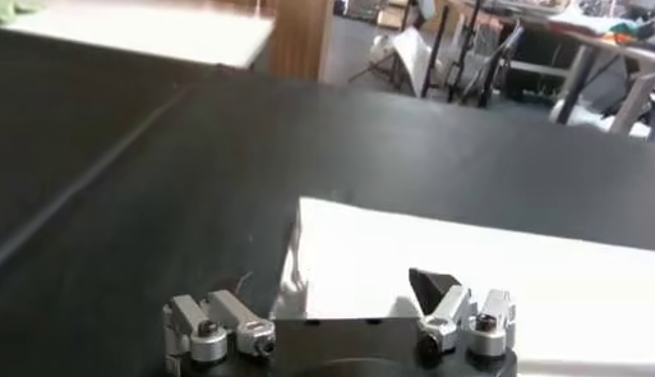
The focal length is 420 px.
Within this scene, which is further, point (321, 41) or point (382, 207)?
point (321, 41)

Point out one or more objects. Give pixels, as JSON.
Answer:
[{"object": "white fabric", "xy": [521, 290]}]

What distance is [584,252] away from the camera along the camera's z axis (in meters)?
0.326

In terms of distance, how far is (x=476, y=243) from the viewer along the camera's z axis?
0.318 m

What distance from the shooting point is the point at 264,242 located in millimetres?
282

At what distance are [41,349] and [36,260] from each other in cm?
6.5

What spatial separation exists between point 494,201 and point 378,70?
11.602 ft

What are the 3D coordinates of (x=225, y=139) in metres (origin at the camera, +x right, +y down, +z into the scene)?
(-0.098, -0.047, 0.399)

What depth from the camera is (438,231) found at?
323 millimetres

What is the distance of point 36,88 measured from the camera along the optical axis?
16.95 inches

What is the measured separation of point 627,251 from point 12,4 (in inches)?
35.16

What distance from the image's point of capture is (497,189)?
0.401 metres

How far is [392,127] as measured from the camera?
0.488 meters

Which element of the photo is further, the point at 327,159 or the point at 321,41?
the point at 321,41

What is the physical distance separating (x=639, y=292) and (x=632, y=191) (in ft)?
0.657

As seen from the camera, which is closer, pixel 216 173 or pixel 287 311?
pixel 287 311

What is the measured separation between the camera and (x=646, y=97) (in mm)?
1577

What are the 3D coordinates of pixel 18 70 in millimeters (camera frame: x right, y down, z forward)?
(-353, -134, 464)
